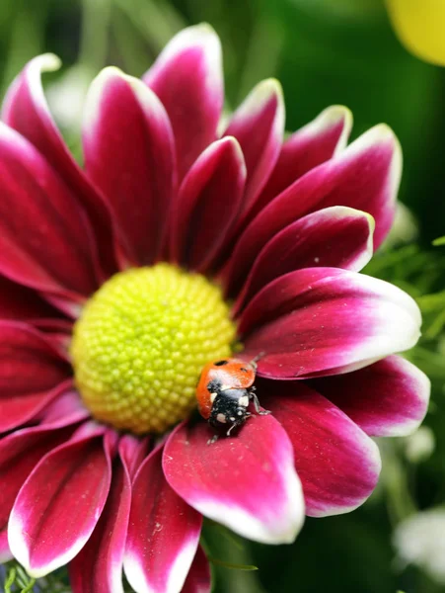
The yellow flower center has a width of 1.6 cm.
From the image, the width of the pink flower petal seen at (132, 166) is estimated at 0.8 cm.
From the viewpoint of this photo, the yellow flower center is 10.1 cm away.
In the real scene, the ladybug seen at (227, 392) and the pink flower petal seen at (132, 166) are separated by 2.5 cm, point to point.
